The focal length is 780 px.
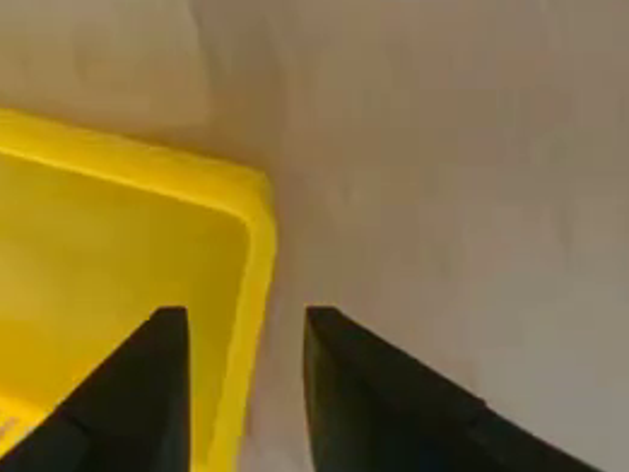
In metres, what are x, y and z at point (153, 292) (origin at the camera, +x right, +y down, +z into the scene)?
(-0.043, 0.015, 0.204)

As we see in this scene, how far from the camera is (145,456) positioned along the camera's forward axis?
64 mm

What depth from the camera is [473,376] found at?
19.7 cm

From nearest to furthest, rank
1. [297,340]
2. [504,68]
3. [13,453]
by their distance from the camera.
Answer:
[13,453] < [504,68] < [297,340]

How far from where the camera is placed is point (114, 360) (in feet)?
0.27

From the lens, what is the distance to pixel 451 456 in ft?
0.23

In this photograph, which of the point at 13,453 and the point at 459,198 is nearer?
the point at 13,453

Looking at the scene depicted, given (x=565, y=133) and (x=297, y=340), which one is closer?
(x=565, y=133)

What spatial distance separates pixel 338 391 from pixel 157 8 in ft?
0.41

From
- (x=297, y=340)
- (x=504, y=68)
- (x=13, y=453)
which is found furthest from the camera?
(x=297, y=340)

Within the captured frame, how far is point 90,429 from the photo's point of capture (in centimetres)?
6.7

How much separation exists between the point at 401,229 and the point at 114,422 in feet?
0.42

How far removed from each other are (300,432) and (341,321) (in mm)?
119

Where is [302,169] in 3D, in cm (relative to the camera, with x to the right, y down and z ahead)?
(-0.4, -1.6, 19.1)

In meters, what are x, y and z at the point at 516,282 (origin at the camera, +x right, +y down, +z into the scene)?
(0.045, 0.011, 0.188)

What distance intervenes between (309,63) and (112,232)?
67 millimetres

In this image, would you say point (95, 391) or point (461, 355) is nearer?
point (95, 391)

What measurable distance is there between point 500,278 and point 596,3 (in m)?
0.06

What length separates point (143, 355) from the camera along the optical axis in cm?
8.5

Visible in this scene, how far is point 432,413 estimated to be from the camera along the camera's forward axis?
0.08m

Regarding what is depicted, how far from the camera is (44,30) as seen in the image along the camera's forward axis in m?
0.20

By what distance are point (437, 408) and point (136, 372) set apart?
30 millimetres

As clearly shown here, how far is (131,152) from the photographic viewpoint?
178 mm
